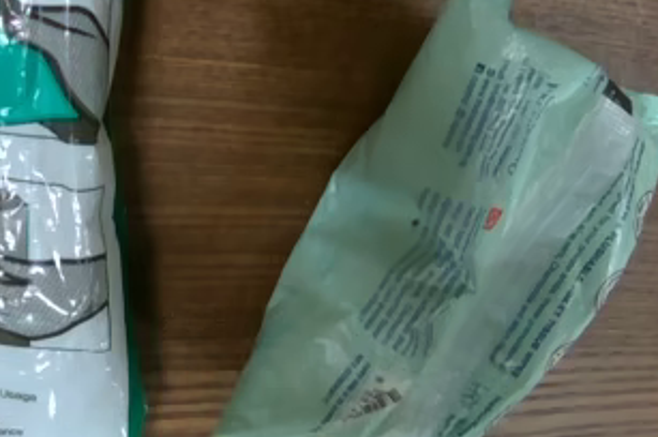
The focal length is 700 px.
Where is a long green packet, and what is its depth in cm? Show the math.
Location: (457, 262)
Endpoints: (333, 175), (579, 332)
Size in pixels = √((579 - 333)² + (332 - 175)²) = 292 px
Actual size ≈ 6.6 cm
Distance = focal length · actual size / size in pixels = 700 · 6.6 / 292 = 15.8 cm
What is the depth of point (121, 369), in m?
0.16
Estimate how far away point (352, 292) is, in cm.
15.1
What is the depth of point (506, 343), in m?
0.16
